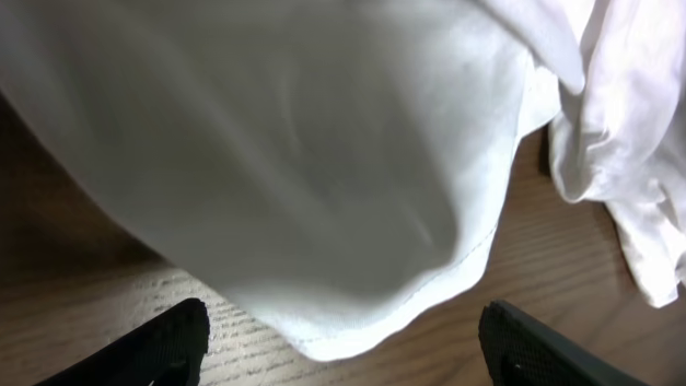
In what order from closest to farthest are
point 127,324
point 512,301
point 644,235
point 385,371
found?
point 127,324 < point 385,371 < point 512,301 < point 644,235

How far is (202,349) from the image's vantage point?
95 millimetres

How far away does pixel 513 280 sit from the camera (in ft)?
0.621

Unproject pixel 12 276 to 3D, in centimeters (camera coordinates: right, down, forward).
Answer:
(-8.7, 2.2, 9.4)

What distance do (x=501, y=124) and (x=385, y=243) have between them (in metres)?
0.049

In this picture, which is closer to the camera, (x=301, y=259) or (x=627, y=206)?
(x=301, y=259)

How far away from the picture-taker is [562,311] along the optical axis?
0.219m

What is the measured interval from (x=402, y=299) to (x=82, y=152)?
0.098m

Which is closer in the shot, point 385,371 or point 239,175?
point 239,175

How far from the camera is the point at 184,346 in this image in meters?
0.083

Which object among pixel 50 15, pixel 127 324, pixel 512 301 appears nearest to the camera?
pixel 50 15

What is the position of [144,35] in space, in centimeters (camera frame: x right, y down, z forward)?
(-5.0, -4.0, 9.0)

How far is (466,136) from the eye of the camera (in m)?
0.102

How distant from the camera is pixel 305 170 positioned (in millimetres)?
110

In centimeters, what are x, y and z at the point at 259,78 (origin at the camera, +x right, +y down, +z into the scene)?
(-2.4, -3.3, 10.3)

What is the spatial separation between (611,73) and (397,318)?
4.82 inches

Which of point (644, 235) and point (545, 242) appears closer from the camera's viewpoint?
point (545, 242)

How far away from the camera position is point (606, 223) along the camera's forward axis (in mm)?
219

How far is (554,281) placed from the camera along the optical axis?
20.7cm

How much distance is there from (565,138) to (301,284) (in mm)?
142

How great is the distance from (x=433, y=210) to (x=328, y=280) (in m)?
0.037

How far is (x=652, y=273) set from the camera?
0.770 ft

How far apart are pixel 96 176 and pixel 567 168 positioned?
187 millimetres
